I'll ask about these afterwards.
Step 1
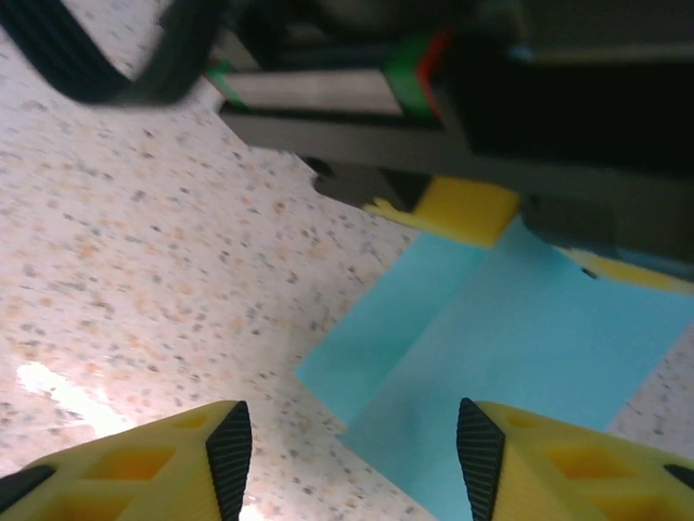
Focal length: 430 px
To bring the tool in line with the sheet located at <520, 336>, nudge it right.
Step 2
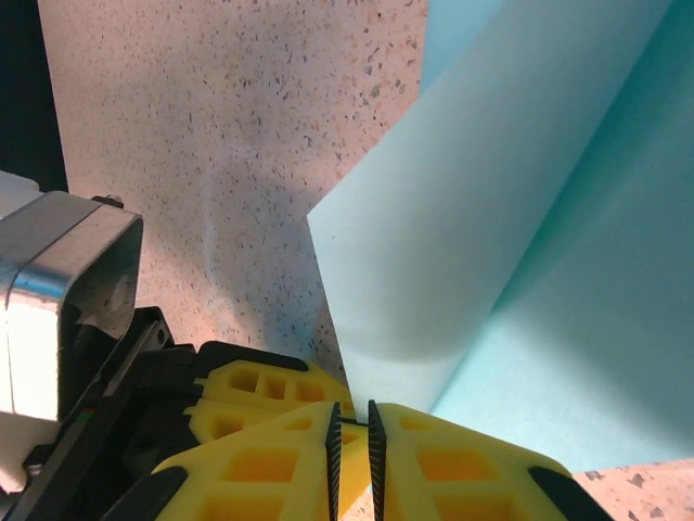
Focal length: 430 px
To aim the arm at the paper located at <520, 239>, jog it 39 millimetres to the right and 33 millimetres up.
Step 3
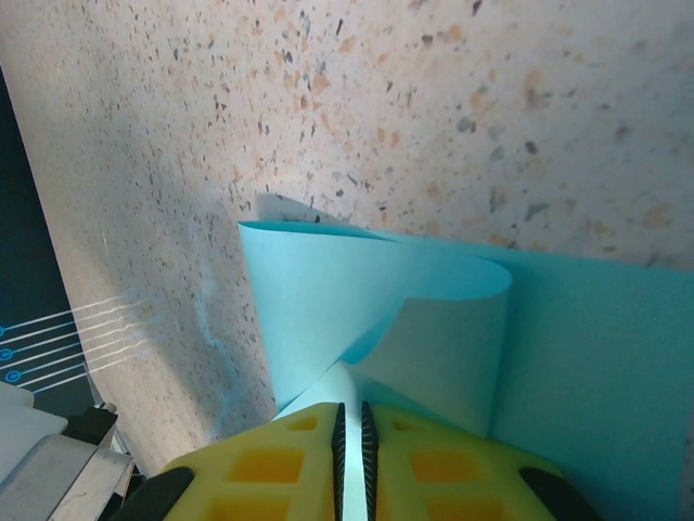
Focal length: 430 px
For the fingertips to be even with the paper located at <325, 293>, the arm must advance 15 millimetres.
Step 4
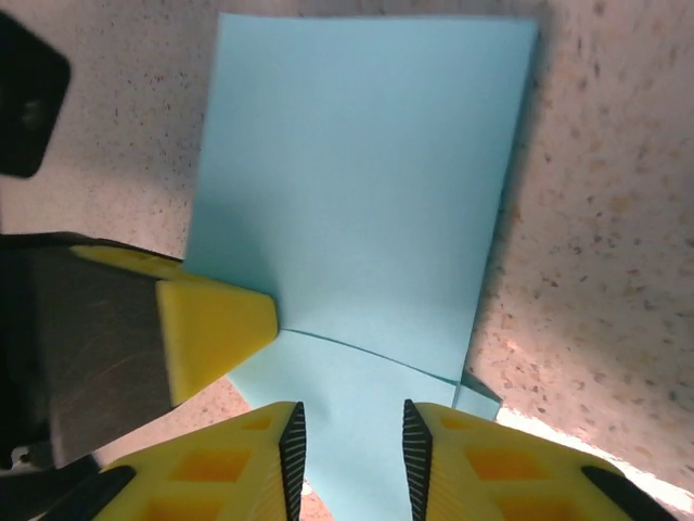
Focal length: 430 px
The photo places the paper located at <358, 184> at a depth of 134 millimetres.
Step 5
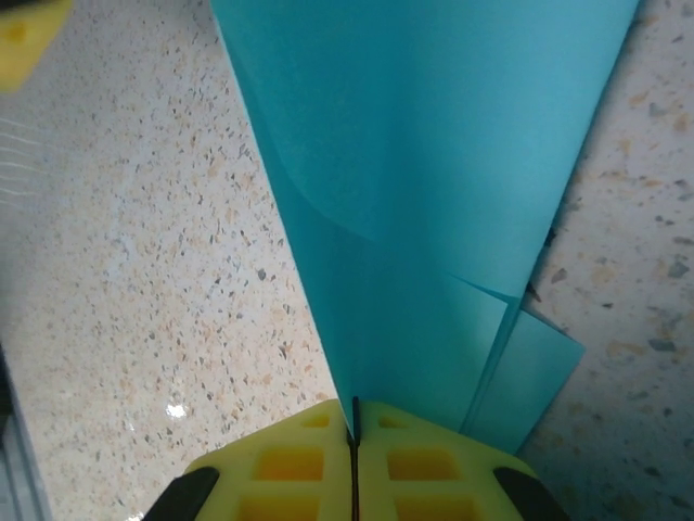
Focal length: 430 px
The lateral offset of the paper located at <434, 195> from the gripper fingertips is 16 millimetres to the right.
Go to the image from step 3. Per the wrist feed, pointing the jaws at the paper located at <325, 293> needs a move up.
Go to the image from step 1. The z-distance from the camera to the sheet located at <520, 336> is 143 millimetres.
